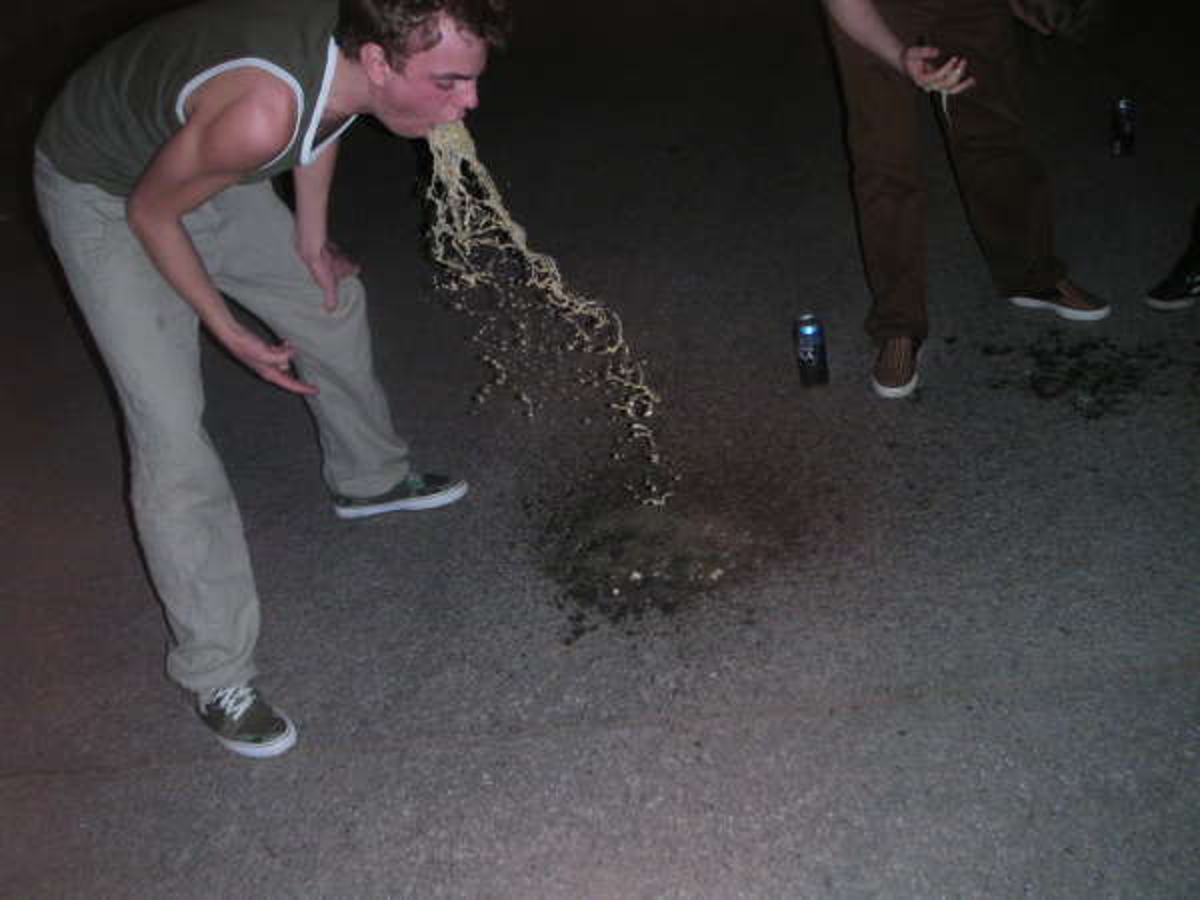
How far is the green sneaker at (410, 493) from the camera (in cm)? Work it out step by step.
Edge pixels: (333, 503), (468, 486)
Physical size across the line of sight ≈ 29.2 cm
Size in pixels = √((468 - 333)² + (503 - 486)²) = 136 px
Focal length ≈ 1320 px
Distance = focal length × physical size / size in pixels = 1320 × 29.2 / 136 = 283.4 cm
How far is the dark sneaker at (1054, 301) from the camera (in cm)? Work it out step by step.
Edge pixels: (1012, 294), (1106, 318)
Physical size across the line of sight ≈ 23.9 cm
Size in pixels = √((1106 - 1012)² + (318 - 294)²) = 97 px
Distance = focal length × physical size / size in pixels = 1320 × 23.9 / 97 = 325.2 cm
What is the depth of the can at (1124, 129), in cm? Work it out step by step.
Edge pixels: (1122, 97), (1124, 154)
Physical size across the line of sight ≈ 17.9 cm
Size in pixels = √((1124 - 1122)² + (154 - 97)²) = 57 px
Distance = focal length × physical size / size in pixels = 1320 × 17.9 / 57 = 414.5 cm
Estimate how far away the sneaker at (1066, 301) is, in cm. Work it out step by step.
Edge pixels: (1014, 294), (1107, 318)
Physical size across the line of sight ≈ 23.9 cm
Size in pixels = √((1107 - 1014)² + (318 - 294)²) = 96 px
Distance = focal length × physical size / size in pixels = 1320 × 23.9 / 96 = 328.6 cm
